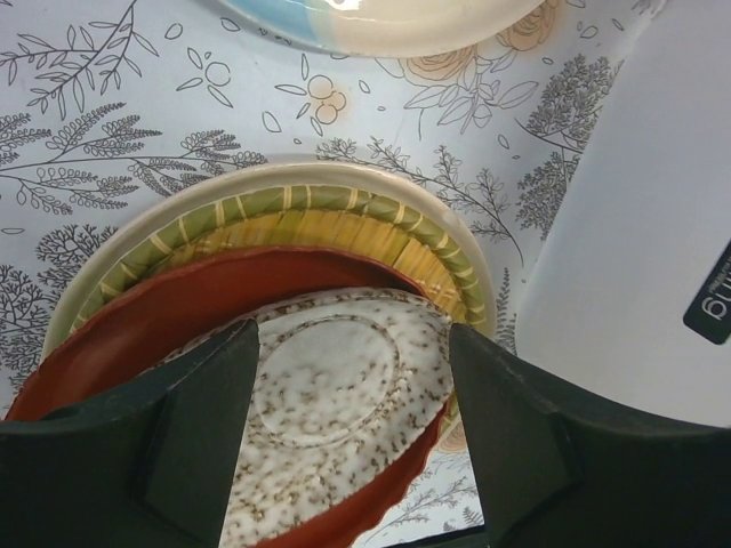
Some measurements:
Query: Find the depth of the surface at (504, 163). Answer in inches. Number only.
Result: 8.2
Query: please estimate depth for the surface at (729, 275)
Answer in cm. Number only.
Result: 14.2
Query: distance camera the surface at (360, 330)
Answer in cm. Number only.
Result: 18.2
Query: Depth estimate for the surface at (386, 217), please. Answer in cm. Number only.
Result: 16.4
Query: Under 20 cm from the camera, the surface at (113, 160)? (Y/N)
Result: Y
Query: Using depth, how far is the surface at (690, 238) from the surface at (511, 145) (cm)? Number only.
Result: 8.2
